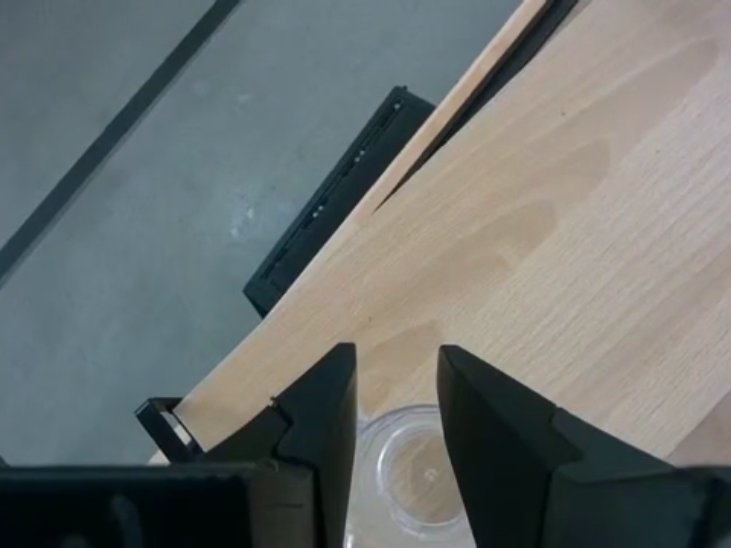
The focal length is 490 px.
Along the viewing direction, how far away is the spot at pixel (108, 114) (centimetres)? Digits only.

146.8

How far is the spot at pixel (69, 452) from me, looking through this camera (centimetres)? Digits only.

121.4

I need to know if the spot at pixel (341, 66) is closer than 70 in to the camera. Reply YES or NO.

YES

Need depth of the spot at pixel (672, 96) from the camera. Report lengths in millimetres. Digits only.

316

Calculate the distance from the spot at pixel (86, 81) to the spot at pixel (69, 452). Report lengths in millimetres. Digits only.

1109

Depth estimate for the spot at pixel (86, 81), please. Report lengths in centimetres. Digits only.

151.8

